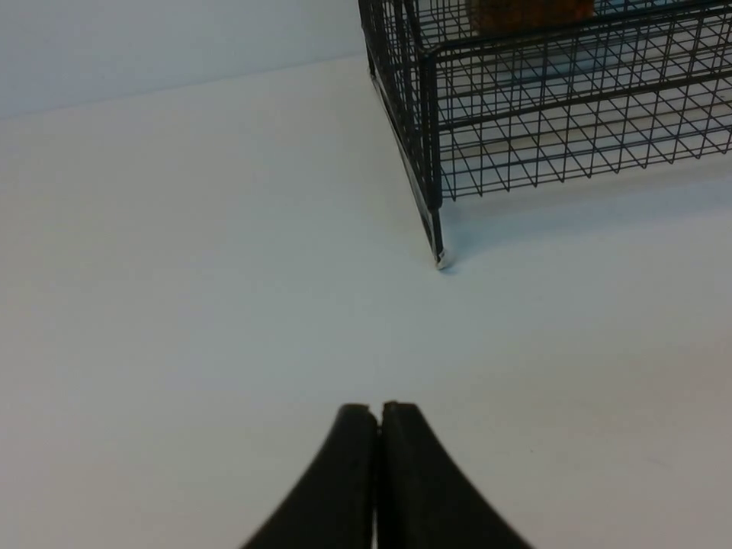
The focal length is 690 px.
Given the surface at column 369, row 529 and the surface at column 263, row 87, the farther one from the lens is the surface at column 263, row 87.
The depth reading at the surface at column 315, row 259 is thirty-eight centimetres.
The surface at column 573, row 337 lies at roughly thirty-one centimetres from the camera.
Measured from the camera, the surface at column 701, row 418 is twenty-eight centimetres away.
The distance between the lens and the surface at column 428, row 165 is thirty-three centimetres.
